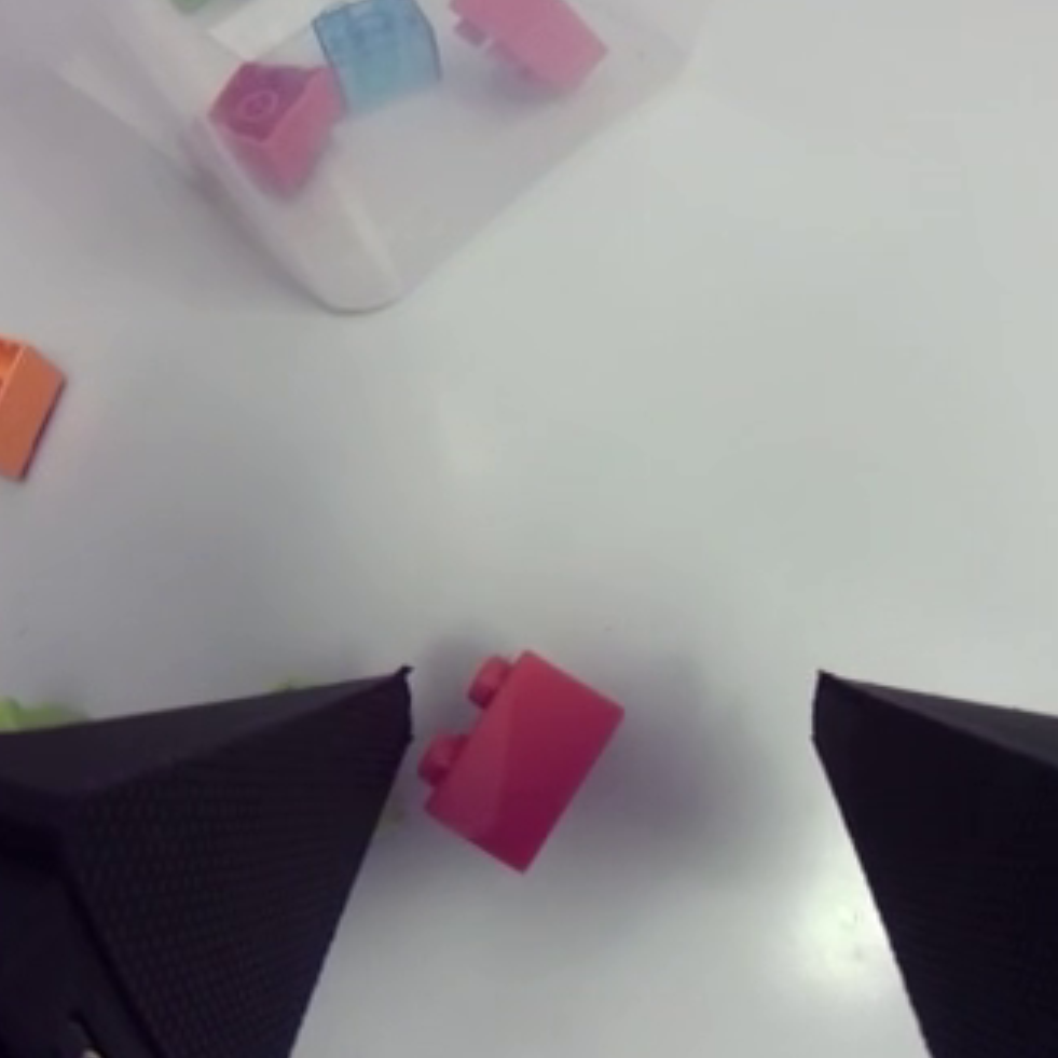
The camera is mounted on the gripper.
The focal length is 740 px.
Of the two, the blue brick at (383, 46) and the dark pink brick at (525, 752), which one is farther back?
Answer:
the blue brick
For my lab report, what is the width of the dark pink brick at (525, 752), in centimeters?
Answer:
1.9 cm
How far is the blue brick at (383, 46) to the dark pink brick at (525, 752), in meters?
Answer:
0.191 m
